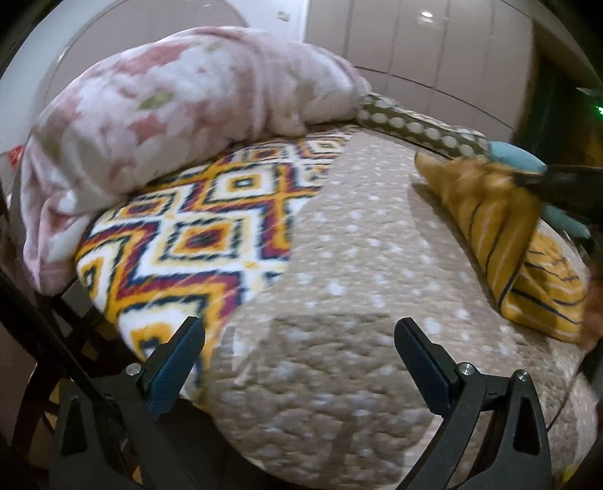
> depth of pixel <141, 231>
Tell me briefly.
Pixel <141, 231> has a depth from the camera of 0.211 metres.
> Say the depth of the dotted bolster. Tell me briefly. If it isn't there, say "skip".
The dotted bolster has a depth from the camera of 0.502 metres.
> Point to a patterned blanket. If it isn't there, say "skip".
<196, 241>
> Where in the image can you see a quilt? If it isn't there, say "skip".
<358, 264>
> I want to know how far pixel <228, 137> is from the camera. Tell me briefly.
In camera coordinates, pixel <228, 137> has a depth of 0.372 metres.
